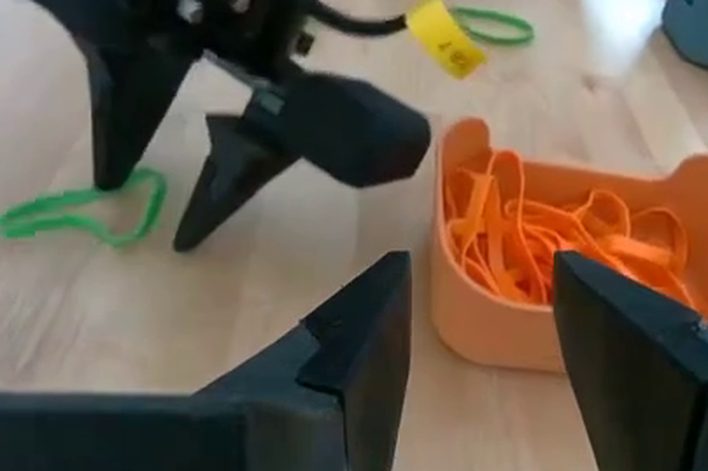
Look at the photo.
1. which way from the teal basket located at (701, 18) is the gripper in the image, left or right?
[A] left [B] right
A
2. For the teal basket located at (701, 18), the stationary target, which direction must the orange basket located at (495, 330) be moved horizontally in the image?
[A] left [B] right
B
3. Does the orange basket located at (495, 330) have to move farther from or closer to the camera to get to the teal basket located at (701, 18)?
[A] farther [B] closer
A
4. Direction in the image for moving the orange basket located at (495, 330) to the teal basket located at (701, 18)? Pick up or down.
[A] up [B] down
A
